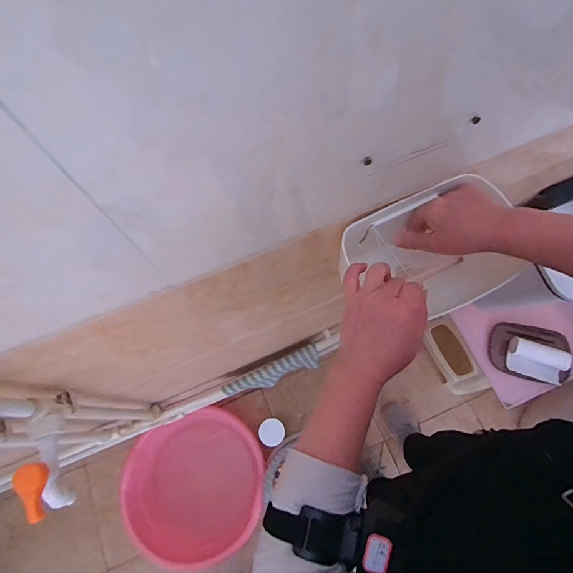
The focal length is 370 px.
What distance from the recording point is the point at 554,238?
0.33m

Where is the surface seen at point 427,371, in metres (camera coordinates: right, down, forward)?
(0.477, 0.285, 1.232)

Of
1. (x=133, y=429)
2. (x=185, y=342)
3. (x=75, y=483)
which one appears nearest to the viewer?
(x=185, y=342)

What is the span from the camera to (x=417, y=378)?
122.6cm

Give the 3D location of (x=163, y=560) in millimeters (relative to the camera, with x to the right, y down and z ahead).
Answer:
(-317, 706, 943)

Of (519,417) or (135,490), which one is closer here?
(135,490)

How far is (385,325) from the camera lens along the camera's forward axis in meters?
0.33

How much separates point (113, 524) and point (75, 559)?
0.449 ft

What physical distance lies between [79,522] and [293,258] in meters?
1.12

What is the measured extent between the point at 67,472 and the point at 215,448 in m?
0.43

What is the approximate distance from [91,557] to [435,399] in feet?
3.67

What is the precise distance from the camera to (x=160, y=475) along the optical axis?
1.04 metres

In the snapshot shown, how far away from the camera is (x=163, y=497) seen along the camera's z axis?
1013mm

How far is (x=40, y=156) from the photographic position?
7.71 inches

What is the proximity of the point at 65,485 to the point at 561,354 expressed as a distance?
4.518 feet

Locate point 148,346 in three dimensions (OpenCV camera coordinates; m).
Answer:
(-0.190, 0.082, 0.503)

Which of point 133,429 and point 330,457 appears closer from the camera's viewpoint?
point 330,457

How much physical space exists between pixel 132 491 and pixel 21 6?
3.584 ft

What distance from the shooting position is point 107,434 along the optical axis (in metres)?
0.80

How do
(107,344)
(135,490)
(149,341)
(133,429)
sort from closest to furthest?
(107,344), (149,341), (133,429), (135,490)

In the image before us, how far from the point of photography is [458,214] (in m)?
0.38

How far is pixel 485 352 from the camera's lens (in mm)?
924

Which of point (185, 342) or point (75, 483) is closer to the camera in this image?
point (185, 342)
